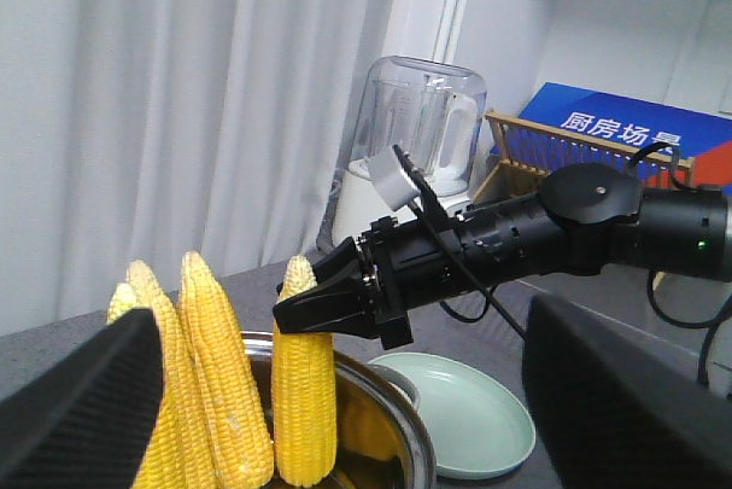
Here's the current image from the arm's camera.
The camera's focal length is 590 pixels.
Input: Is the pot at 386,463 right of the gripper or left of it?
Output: Right.
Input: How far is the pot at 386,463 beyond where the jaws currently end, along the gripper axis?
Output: 0.23 meters.
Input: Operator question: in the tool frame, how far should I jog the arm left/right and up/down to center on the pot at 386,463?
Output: Right by 0.04 meters; down by 0.27 meters.
